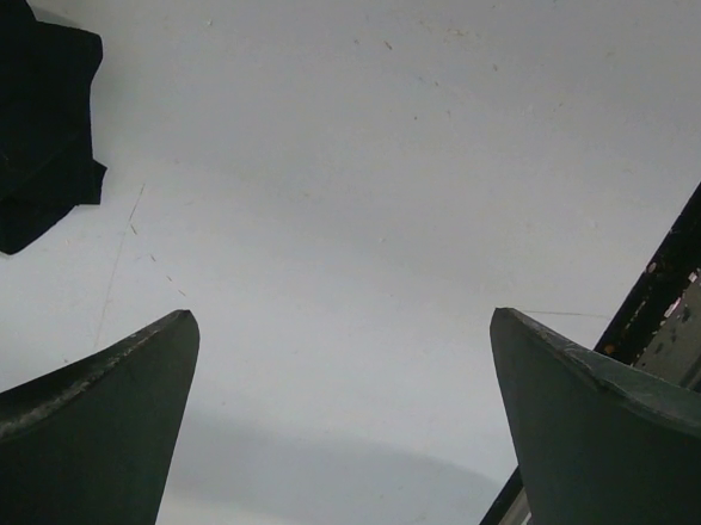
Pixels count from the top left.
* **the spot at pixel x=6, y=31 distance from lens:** 226 millimetres
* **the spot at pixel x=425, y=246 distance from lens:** 319 millimetres
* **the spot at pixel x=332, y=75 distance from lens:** 281 millimetres
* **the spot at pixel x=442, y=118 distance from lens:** 296 millimetres
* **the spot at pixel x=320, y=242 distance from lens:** 310 millimetres
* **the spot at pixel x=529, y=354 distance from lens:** 118 millimetres
